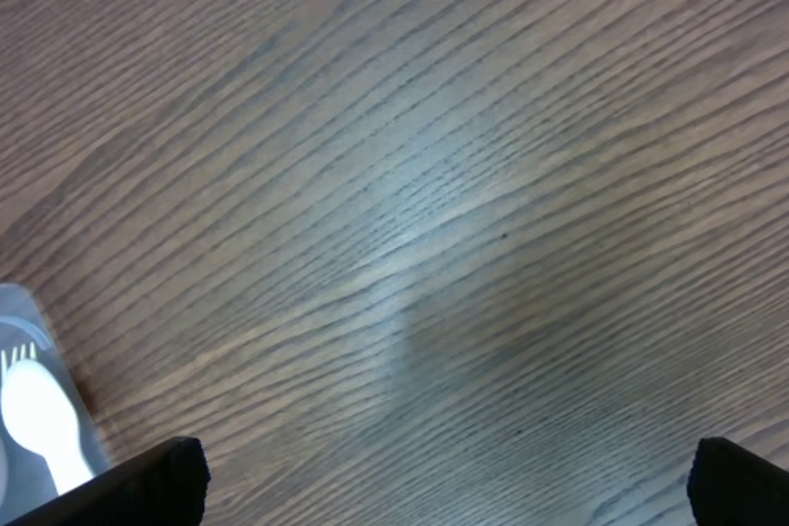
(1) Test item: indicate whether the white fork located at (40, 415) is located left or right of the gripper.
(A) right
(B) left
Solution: B
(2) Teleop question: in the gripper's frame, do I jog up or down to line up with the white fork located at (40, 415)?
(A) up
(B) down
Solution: B
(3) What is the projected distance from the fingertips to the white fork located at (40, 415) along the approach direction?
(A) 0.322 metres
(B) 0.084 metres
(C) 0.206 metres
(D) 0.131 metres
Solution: D
